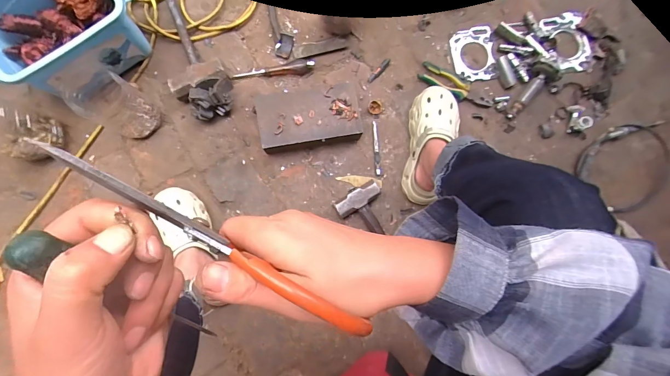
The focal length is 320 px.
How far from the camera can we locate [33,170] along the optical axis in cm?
70.3

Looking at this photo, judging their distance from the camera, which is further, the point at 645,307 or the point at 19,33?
the point at 19,33

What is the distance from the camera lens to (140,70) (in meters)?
0.730

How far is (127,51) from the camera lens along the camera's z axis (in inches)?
26.41

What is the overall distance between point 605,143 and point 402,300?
0.741 metres

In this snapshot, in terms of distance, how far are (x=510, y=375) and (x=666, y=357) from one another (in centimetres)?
8.0

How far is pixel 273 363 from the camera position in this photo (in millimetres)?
699

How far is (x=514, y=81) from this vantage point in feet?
2.345

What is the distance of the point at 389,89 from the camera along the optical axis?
74.3cm

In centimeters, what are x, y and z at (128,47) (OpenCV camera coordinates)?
(-42.2, -28.9, 66.5)

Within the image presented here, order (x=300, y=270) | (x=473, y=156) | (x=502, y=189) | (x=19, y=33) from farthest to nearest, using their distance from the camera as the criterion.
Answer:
(x=19, y=33)
(x=473, y=156)
(x=502, y=189)
(x=300, y=270)

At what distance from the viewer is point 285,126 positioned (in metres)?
0.678

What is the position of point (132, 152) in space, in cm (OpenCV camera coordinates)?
(-44.8, -7.8, 71.8)

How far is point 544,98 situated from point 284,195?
23.96 inches

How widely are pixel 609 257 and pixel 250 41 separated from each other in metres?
0.755

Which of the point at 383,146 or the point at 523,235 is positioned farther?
the point at 383,146

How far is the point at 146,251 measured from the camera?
0.155 meters

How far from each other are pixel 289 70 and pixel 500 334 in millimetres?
670

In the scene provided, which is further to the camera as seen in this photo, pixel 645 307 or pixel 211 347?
pixel 211 347

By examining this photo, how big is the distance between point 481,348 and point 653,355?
0.289 ft

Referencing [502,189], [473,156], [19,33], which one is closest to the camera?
[502,189]

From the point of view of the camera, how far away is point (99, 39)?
1.971 ft

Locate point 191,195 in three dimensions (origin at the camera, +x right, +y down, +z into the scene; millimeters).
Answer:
(-307, 16, 695)
